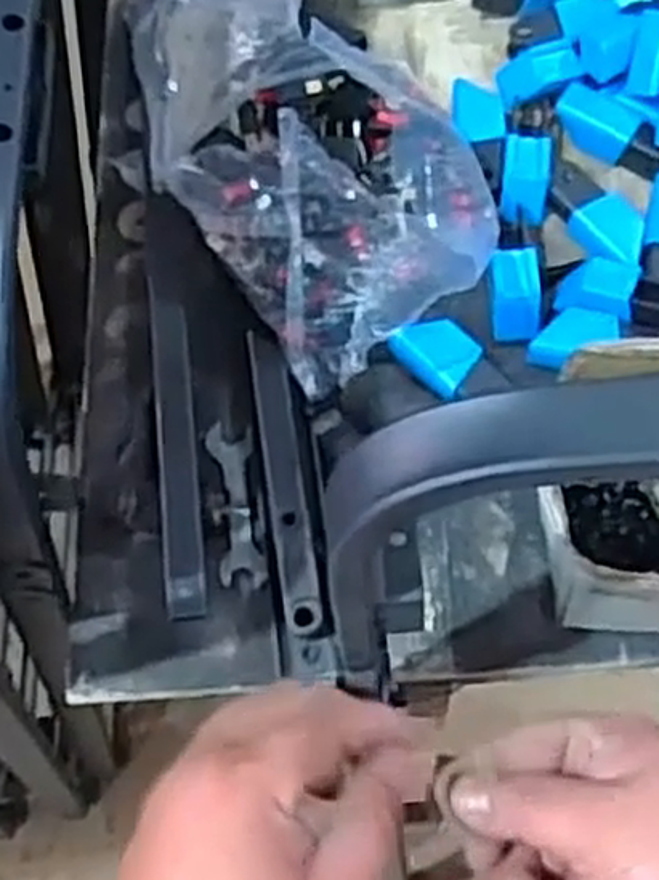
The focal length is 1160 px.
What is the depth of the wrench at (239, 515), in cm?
65.4
